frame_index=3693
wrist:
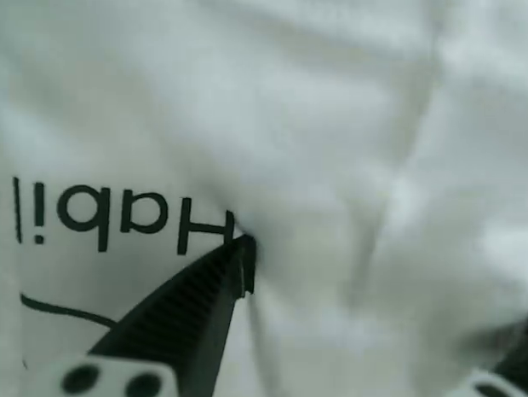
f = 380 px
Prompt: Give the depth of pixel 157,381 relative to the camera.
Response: 8 centimetres.

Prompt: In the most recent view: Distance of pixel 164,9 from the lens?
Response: 11 centimetres.

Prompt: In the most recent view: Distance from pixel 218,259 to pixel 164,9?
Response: 8 centimetres.

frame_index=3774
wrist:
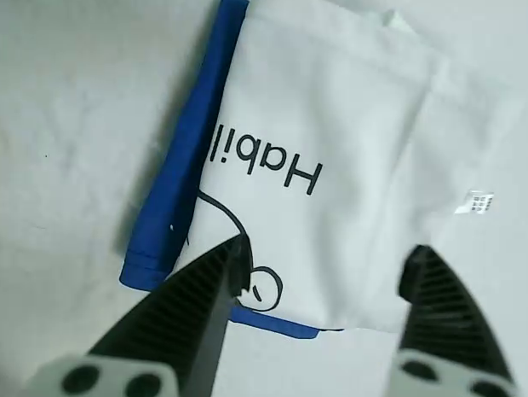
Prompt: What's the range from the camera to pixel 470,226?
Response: 26 centimetres.

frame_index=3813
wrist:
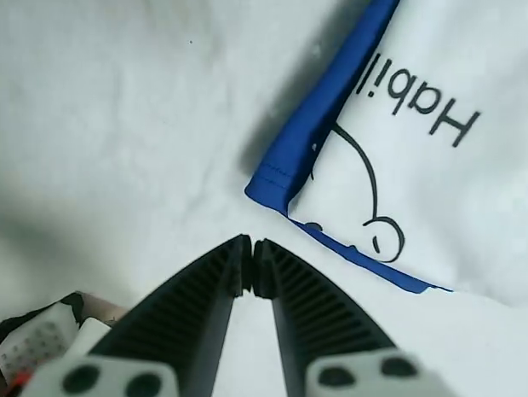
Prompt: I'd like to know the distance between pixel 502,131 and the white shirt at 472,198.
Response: 3 centimetres.

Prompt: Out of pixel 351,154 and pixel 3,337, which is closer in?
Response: Pixel 351,154.

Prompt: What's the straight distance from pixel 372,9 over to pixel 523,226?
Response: 13 centimetres.

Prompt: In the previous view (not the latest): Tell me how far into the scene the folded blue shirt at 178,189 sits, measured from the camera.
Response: 21 centimetres.

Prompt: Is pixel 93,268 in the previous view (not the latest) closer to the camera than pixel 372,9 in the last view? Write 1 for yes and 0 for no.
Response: 0

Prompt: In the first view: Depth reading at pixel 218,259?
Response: 13 centimetres.

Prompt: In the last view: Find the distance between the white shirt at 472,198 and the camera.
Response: 19 centimetres.

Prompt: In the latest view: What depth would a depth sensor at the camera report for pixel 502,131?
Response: 17 centimetres.

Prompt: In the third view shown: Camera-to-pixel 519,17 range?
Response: 15 centimetres.

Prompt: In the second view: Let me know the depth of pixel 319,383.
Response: 28 centimetres.

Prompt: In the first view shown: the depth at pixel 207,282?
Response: 12 centimetres.

